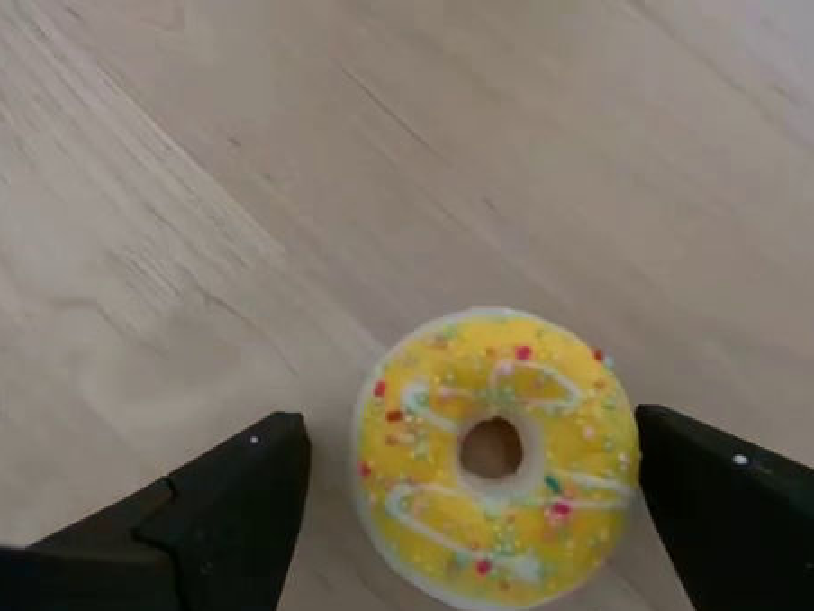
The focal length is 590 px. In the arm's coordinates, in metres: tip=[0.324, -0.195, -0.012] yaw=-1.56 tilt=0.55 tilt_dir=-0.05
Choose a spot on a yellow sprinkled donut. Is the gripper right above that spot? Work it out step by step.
Yellow sprinkled donut: at (496, 449)
Where the gripper would land: (473, 426)
Error right in the picture: about 0.002 m
Error up in the picture: about -0.004 m
Picture right, in the arm's axes = (cos(yaw), sin(yaw)) = (cos(-1.56), sin(-1.56)) = (0.011, -1.000)
Picture up, in the arm's axes = (-sin(yaw), cos(yaw)) = (1.000, 0.011)
Move = error right * picture right + error up * picture up = 0.002 * (0.011, -1.000) + (-0.004) * (1.000, 0.011) = (-0.004, -0.002) m
Goal = tip + move = (0.324, -0.195) + (-0.004, -0.002) = (0.320, -0.197) m
Distance to move = sqrt((-0.004)^2 + (-0.002)^2) = 0.004 m
Lined up (within 0.02 m)? 0.004 < 0.02, so yes
